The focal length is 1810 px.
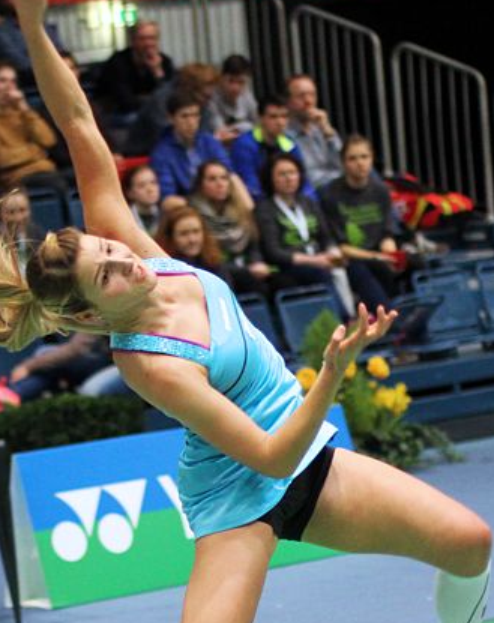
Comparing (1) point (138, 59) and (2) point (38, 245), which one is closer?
(2) point (38, 245)

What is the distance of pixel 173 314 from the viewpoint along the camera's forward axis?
4.48m

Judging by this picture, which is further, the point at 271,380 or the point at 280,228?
the point at 280,228

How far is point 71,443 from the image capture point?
8730 mm

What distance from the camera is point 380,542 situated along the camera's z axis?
464cm

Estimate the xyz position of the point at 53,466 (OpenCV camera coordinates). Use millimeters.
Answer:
(-851, 680, 7918)

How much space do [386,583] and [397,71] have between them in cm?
756

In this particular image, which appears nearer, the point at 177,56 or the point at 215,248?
the point at 215,248

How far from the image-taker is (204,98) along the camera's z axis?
1289 centimetres

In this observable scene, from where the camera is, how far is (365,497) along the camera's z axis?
4.61 meters

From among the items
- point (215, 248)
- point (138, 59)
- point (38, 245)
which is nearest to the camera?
point (38, 245)

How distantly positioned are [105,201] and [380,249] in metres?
7.73

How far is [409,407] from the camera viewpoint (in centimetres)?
1130

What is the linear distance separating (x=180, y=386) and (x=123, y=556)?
3.82 metres

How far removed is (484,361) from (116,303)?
766 centimetres

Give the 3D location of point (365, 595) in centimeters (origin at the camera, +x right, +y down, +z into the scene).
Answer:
(50, 121, 771)

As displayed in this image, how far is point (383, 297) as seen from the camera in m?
11.9

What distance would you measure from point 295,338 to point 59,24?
15.8 feet

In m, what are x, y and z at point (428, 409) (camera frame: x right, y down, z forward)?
(1.15, 0.62, 11.44)

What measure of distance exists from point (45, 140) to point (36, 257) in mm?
7490

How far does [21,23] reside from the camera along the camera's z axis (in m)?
4.64

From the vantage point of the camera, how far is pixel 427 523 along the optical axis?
4.62m

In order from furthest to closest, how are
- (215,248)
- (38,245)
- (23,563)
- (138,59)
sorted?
(138,59) → (215,248) → (23,563) → (38,245)
